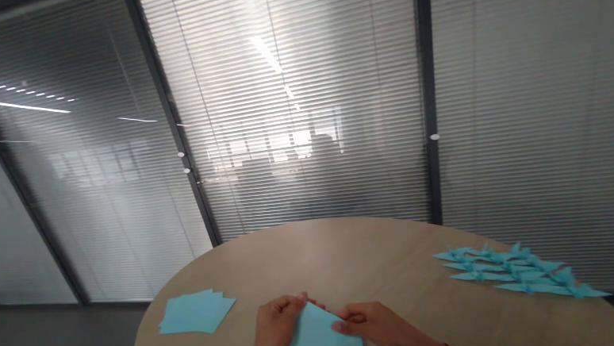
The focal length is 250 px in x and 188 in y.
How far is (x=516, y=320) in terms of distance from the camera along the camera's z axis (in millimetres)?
415

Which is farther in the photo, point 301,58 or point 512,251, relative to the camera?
point 301,58

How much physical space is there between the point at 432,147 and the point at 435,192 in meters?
0.266

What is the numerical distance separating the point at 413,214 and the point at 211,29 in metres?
1.389

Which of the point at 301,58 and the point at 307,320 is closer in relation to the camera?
the point at 307,320

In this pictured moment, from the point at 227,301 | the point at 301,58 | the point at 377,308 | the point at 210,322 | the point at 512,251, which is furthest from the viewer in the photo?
the point at 301,58

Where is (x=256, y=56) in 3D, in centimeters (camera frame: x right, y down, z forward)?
(-22.3, -65.2, 112.4)

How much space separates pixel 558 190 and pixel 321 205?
37.30 inches

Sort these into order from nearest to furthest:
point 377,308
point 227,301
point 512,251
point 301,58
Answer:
1. point 377,308
2. point 227,301
3. point 512,251
4. point 301,58

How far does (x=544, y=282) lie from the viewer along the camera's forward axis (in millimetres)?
496

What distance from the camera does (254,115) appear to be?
116.7cm

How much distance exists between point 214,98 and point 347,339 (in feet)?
3.980

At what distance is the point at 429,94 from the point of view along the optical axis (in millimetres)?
1134

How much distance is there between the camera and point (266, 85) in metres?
1.132

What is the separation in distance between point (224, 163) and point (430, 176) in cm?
97.6

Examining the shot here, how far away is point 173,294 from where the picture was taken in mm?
532

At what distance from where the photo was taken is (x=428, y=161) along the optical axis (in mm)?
1186

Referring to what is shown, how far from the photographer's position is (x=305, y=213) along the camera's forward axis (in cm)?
126.0

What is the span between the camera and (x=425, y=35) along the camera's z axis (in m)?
1.054

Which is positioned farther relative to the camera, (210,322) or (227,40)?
(227,40)

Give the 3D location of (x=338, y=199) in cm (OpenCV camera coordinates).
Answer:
(14.5, 17.1, 124.2)

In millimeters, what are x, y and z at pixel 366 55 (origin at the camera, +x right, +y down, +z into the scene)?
(226, -614, 1115)

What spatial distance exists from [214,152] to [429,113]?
983 mm
